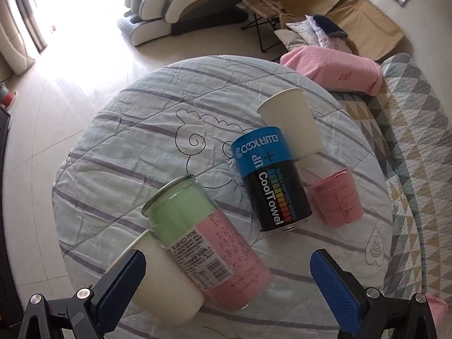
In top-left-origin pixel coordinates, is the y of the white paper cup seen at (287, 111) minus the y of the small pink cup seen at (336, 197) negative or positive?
Negative

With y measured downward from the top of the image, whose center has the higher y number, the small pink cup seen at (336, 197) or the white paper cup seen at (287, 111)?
The small pink cup

